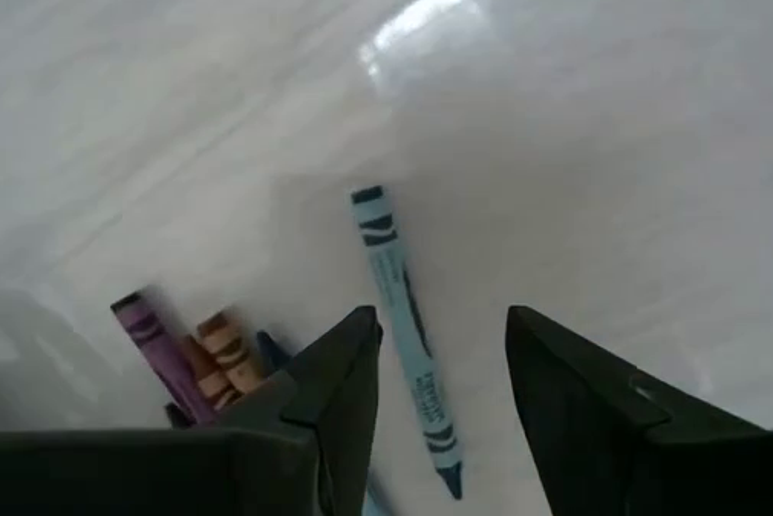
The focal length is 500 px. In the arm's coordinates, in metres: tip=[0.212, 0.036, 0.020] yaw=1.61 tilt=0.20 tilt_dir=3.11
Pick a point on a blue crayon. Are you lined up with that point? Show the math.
Blue crayon: pixel (407, 337)
Where the gripper would land: (431, 298)
Offset right in the picture ≈ -0.006 m
Offset up in the picture ≈ -0.011 m
Picture right, in the arm's axes = (cos(yaw), sin(yaw)) = (cos(1.61), sin(1.61)) = (-0.039, 0.999)
Picture up, in the arm's axes = (-sin(yaw), cos(yaw)) = (-0.999, -0.039)
Move = offset right × picture right + offset up × picture up = -0.006 × (-0.039, 0.999) + (-0.011) × (-0.999, -0.039) = (0.011, -0.006) m
New position = tip + move = (0.212, 0.036) + (0.011, -0.006) = (0.223, 0.030) m
Distance to move = √(0.011² + (-0.006)²) = 0.013 m
Lined up (within 0.02 m)? 0.013 < 0.02, so yes
